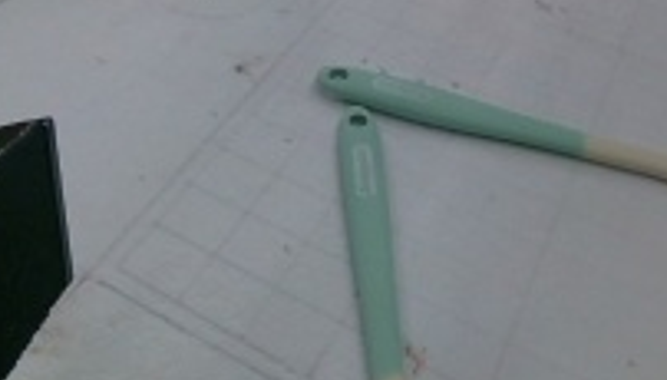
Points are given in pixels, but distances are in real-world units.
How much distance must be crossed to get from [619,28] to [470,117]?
0.103 meters

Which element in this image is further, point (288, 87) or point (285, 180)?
point (288, 87)

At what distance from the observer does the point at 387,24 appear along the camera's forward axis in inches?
12.41

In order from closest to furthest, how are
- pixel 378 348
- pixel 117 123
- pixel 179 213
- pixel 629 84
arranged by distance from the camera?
pixel 378 348 → pixel 179 213 → pixel 117 123 → pixel 629 84

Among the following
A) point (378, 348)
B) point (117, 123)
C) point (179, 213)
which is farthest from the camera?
point (117, 123)

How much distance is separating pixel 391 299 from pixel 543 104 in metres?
0.114

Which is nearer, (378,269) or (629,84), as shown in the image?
(378,269)

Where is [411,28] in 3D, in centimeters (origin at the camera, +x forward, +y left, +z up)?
(31.4, -3.5, 7.2)

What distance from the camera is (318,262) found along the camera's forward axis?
0.784 feet

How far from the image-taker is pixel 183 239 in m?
0.241

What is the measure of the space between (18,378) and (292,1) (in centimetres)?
19.2

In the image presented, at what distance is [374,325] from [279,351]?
0.097 feet

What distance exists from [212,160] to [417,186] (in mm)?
75

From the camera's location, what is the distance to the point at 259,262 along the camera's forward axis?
0.780 feet

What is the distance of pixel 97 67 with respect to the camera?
0.949 ft

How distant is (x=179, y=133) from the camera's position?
0.886 feet

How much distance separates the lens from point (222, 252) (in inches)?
9.42

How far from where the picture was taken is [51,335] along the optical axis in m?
0.218

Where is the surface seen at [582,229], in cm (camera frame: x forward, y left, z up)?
(25.2, -8.7, -1.3)

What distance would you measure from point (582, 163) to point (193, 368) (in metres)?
0.159

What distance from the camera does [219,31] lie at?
0.306 m

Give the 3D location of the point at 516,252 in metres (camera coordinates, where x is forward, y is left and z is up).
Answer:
(0.245, -0.062, -0.021)

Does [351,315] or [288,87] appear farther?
[288,87]
